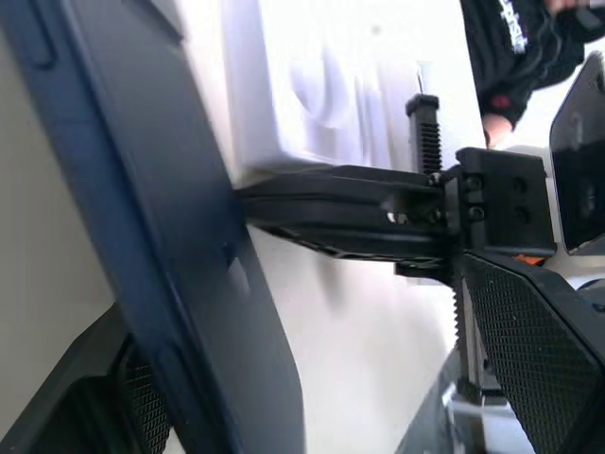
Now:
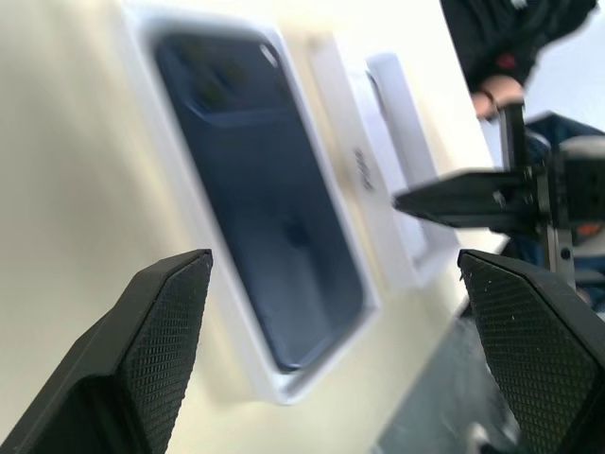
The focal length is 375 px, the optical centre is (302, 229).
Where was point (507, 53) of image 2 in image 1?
[502, 94]
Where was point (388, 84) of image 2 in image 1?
[426, 86]
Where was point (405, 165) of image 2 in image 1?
hidden
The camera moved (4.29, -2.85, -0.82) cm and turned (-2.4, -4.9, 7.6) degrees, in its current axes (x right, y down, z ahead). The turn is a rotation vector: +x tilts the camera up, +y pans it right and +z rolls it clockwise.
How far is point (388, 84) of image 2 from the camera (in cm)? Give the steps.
Match in image 1: (426, 86)
Lens distortion: small
With the camera's turn undone = (426, 86) rotated by (2.4, 4.9, -7.6) degrees = (443, 45)
Shift in x = 443 − 388 = 55 px
Pixels from centre = 443 − 302 = 141 px
Depth = (focal length × move right − pixels from centre × move ahead) ÷ shift = (375 × 4.29 − 141 × (-0.82)) ÷ 55 = (1608.75 − (-115.62)) ÷ 55 = 1724.37 ÷ 55 = 31.4 cm
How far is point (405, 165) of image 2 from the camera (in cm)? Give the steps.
Match in image 1: hidden, so can't triangulate
Depth ≈ 30.7 cm
